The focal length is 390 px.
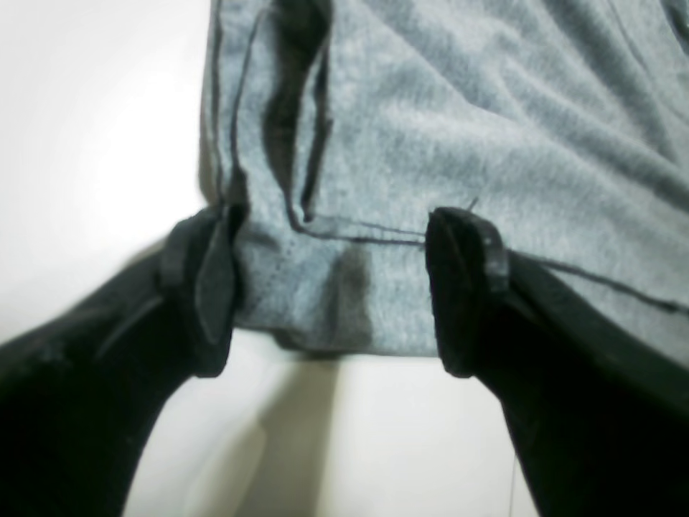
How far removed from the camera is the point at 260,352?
0.410 feet

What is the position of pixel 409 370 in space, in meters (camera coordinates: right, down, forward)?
(0.026, 0.046, 0.160)

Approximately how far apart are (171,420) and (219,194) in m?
0.066

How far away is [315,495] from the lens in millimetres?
134

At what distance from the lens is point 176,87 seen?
0.368ft

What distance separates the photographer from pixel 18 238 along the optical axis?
0.090 meters

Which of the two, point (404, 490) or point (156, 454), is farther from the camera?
point (404, 490)

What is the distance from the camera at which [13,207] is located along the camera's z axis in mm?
90

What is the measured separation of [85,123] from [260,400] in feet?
0.307

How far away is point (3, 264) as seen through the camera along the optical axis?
89mm

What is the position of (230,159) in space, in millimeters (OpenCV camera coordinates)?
(-34, -29, 114)

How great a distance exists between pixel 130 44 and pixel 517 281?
116mm

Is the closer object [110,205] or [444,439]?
[110,205]

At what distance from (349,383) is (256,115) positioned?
0.317ft

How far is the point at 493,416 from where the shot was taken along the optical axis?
0.629 ft

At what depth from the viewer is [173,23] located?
11.3cm
